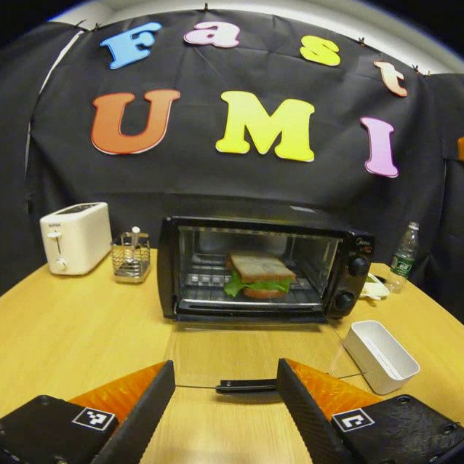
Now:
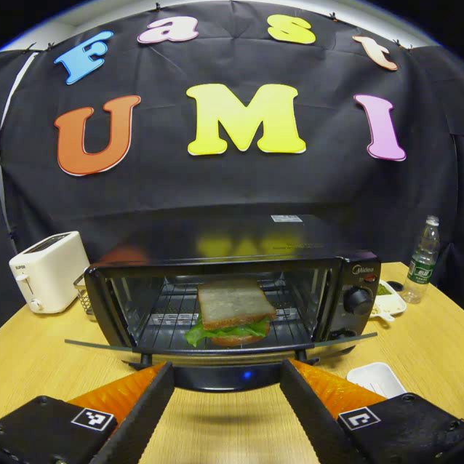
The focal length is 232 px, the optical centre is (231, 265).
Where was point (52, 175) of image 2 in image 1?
[83, 150]
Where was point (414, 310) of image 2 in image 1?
[396, 298]
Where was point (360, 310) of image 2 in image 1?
[361, 272]
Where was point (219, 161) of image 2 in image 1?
[240, 160]
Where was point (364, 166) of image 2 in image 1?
[361, 179]
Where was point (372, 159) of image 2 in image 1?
[368, 174]
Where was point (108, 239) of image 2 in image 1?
[131, 215]
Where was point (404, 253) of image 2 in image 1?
[388, 255]
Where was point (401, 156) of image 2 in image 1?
[394, 173]
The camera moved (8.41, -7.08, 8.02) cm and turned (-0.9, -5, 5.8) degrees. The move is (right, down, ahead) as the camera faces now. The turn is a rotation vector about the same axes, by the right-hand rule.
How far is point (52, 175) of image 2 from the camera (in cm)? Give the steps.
Match in image 1: (83, 150)
Lens distortion: too large to triangulate
Depth ≈ 53.2 cm
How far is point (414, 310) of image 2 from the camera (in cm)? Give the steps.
Match in image 1: (396, 298)
Lens distortion: too large to triangulate
Depth ≈ 36.7 cm
